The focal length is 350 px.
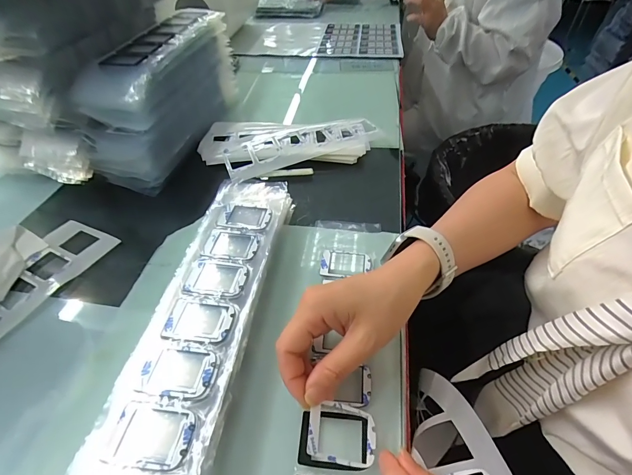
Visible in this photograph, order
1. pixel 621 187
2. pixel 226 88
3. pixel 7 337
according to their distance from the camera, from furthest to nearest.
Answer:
pixel 226 88 > pixel 7 337 > pixel 621 187

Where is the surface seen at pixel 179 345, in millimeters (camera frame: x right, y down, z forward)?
(-104, 82, 264)

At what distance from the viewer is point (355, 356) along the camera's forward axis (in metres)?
0.23

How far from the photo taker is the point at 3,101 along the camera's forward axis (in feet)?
1.22

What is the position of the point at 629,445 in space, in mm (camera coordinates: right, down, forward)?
(179, 119, 198)

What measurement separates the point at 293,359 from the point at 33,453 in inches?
8.30

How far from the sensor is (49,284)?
0.36 m

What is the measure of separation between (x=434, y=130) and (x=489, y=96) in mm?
172

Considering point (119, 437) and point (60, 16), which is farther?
point (60, 16)

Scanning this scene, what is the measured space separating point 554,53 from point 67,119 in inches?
65.10

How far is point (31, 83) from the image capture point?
0.38 metres

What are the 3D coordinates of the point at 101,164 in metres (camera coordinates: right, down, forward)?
(-0.271, -0.092, 0.437)

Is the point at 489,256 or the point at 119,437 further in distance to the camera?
the point at 489,256

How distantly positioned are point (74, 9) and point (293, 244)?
0.39 metres

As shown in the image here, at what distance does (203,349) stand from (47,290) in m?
0.21

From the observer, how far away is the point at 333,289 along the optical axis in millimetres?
247

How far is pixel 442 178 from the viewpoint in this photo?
2.588ft

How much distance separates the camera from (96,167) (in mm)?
439

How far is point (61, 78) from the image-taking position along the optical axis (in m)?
0.39

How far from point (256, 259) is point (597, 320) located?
25.2 cm

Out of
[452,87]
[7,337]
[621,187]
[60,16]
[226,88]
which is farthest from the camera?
[452,87]

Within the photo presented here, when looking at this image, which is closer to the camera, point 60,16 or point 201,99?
point 60,16

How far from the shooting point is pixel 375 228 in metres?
0.41
